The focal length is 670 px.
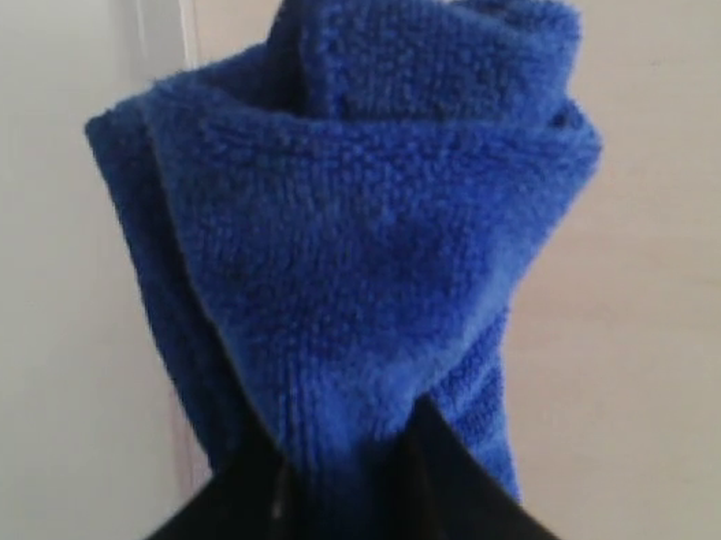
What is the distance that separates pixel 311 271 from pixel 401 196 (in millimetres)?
14

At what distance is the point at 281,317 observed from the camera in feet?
0.261

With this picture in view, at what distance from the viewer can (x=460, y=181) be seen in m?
0.081

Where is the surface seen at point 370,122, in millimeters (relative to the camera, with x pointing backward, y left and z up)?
(-79, -1, 17)

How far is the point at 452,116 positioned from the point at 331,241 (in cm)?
2.1

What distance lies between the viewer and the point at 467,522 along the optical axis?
0.248 ft

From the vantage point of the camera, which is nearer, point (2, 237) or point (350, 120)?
point (350, 120)

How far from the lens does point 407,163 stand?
0.078m

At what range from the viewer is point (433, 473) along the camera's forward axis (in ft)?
0.283

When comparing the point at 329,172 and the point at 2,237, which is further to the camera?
the point at 2,237

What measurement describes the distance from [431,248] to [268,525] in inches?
1.43

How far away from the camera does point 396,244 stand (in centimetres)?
8.0

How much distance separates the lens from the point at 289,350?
0.260 feet

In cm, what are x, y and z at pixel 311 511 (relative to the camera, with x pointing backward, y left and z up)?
(-8.5, 0.6, -3.0)

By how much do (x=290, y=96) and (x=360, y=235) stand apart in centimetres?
2.0

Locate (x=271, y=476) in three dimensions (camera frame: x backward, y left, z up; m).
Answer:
(-0.085, 0.011, -0.026)

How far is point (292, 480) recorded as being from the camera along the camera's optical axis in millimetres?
86

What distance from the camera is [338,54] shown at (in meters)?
0.077

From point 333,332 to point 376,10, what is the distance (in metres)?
0.038

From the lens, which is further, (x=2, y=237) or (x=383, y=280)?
(x=2, y=237)
